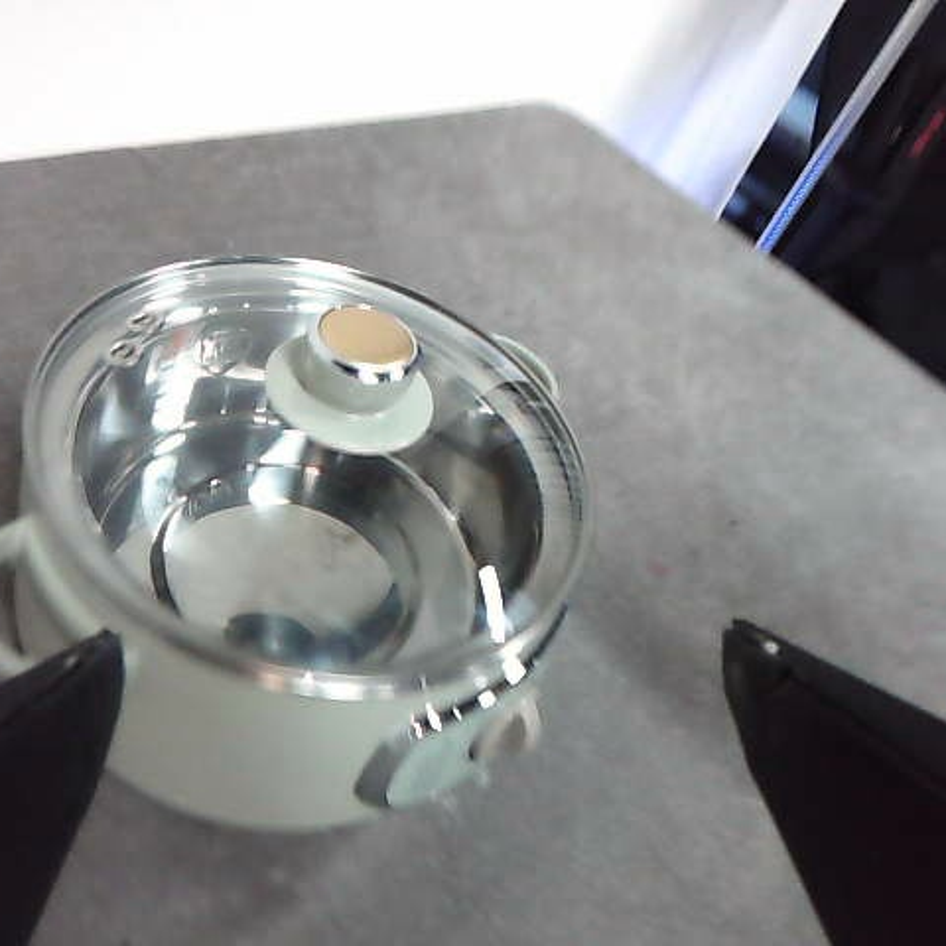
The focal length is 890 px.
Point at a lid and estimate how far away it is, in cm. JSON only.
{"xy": [176, 414], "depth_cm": 42.7}
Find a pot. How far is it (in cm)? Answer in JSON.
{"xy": [215, 740], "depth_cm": 32.9}
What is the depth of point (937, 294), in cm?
156.2
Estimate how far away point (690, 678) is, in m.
0.533
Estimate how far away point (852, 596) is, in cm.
62.3
